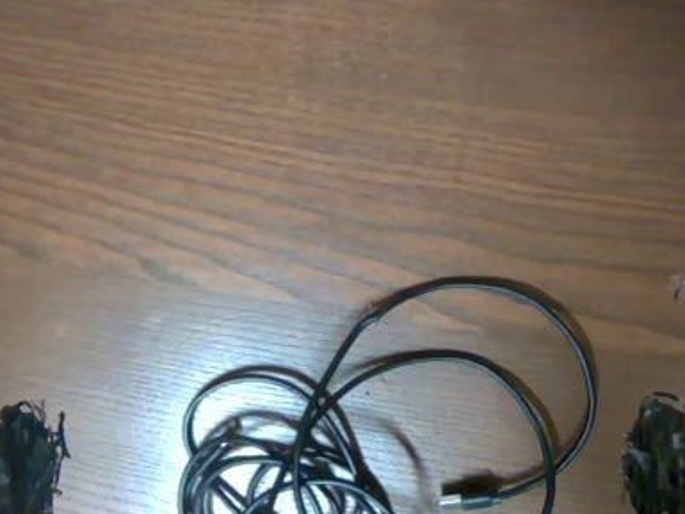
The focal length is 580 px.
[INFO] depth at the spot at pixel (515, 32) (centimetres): 32.1
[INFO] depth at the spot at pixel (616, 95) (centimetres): 32.1
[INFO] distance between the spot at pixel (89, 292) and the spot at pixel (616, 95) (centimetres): 32.9
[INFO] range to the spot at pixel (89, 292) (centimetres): 35.3
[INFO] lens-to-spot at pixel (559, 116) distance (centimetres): 32.5
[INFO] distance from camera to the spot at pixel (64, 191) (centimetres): 34.8
